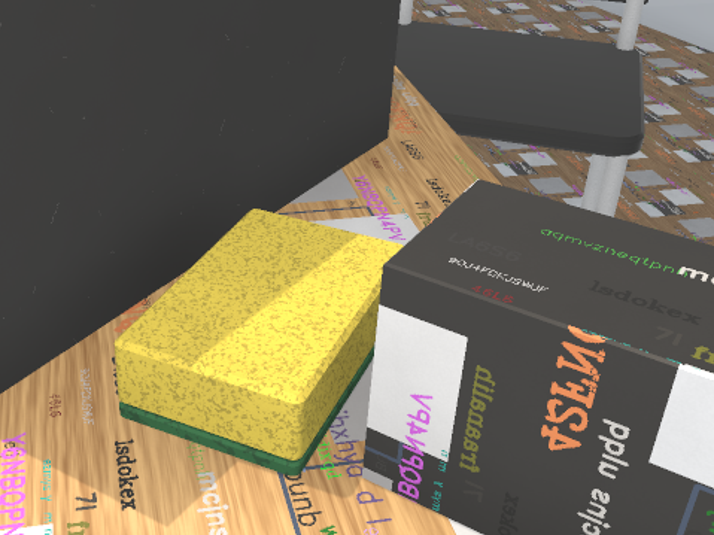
proximity winner the box @ <616, 400> vs the sponge @ <258, 340>:
The box.
direct distance the surface at <151, 395>–the sponge @ <258, 340>:
0.041 m.
range to the surface at <313, 94>:
0.457 m.
the surface at <401, 9> minus the surface at <324, 318> depth:
1.379 m.
the surface at <307, 90> camera range:
0.451 m.
the surface at <289, 400> distance to camera:
0.294 m.
